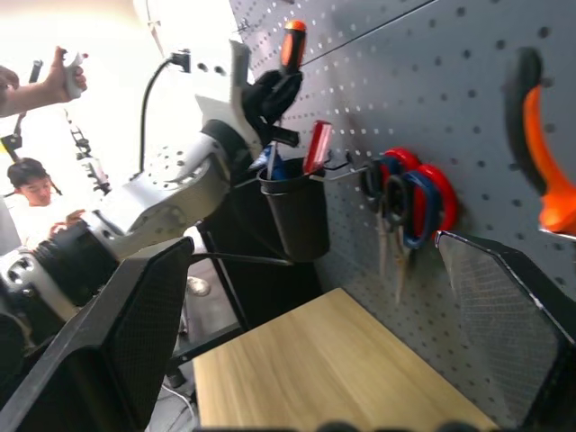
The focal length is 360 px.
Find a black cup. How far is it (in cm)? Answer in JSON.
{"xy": [299, 191], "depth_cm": 39.8}
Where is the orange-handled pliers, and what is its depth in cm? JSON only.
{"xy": [526, 139], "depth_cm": 15.9}
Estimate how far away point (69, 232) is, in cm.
25.7
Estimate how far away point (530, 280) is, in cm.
7.0
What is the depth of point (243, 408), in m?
0.469
